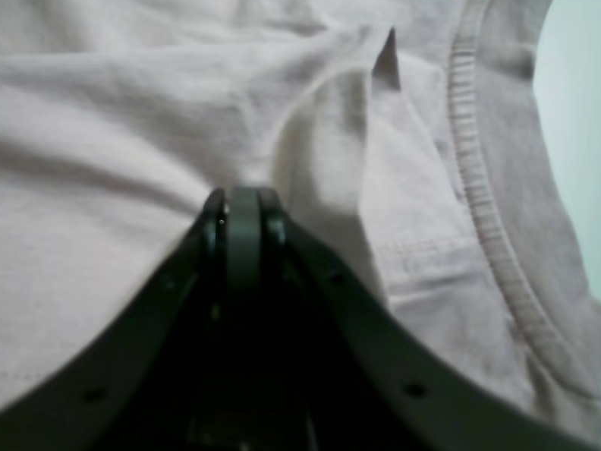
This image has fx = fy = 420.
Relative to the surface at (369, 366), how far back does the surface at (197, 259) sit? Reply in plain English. Depth difference is 25 millimetres.
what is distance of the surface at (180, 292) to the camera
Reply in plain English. 78 millimetres or so.
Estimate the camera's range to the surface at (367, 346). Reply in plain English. Its depth is about 66 millimetres.
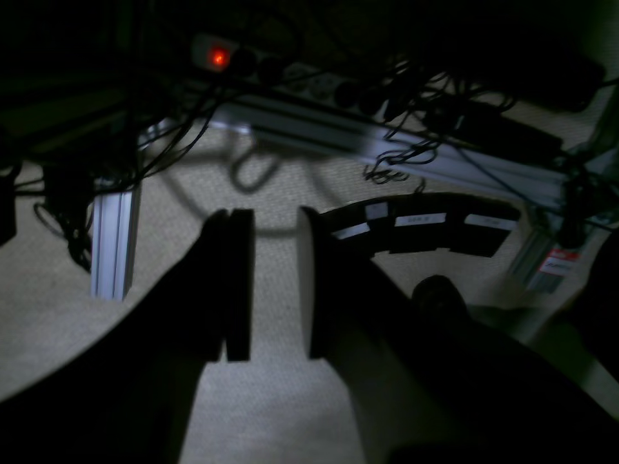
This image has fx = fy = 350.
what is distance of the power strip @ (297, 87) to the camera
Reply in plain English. 554 millimetres or so.
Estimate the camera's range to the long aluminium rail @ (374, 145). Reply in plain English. Its depth is about 591 millimetres.
